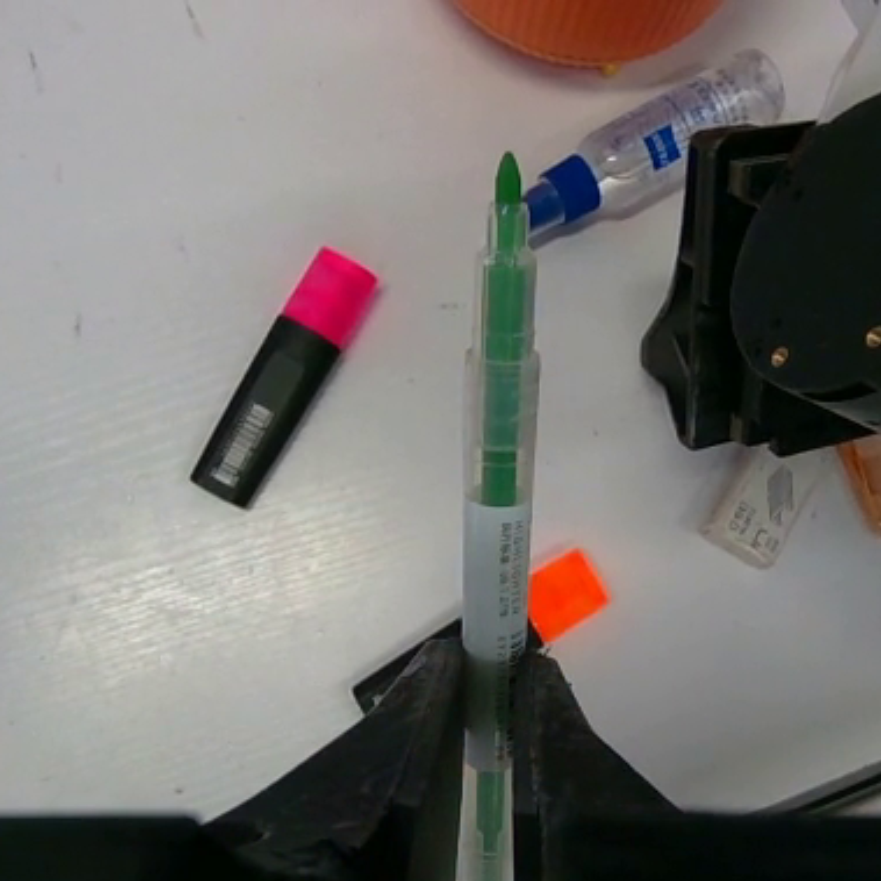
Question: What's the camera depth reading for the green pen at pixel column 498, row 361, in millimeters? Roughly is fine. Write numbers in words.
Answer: one hundred seventeen millimetres

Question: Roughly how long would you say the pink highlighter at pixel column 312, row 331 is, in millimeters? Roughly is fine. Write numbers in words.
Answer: one hundred four millimetres

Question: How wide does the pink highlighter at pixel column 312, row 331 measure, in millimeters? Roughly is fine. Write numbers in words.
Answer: twenty-six millimetres

